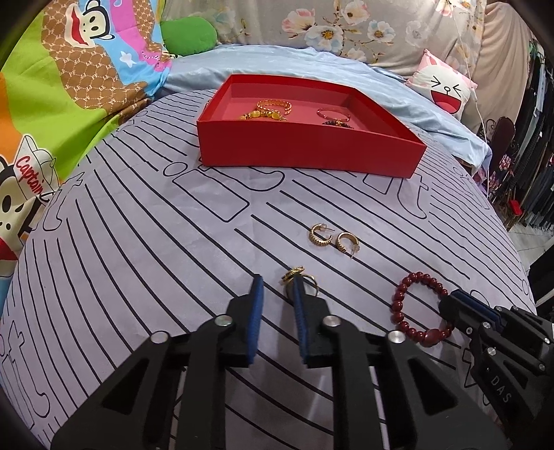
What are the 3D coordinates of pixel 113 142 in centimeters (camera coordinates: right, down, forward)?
(-24.1, -12.1, 22.7)

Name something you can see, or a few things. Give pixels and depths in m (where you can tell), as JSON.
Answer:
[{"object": "thin bangle", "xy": [332, 113]}, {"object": "gold ring", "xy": [295, 271]}, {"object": "red tray", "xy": [312, 152], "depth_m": 0.192}]

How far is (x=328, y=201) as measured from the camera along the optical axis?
18.1cm

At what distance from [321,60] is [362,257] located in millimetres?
1071

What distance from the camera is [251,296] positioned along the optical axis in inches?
3.74

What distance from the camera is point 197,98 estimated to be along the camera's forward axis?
34.5cm

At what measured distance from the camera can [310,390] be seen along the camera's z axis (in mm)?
88

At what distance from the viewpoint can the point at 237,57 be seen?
1.903 ft

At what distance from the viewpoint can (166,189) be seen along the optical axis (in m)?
0.173

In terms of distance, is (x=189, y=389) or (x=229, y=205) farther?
(x=229, y=205)

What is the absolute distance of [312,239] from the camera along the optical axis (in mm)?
153

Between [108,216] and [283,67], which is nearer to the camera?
[108,216]

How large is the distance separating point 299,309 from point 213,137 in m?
0.155

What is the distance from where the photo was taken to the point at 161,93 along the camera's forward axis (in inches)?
16.40

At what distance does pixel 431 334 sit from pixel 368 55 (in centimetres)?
142.6

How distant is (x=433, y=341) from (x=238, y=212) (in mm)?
178

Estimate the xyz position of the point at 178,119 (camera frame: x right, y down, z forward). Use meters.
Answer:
(-0.151, -0.161, 0.272)

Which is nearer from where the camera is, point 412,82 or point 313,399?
point 313,399
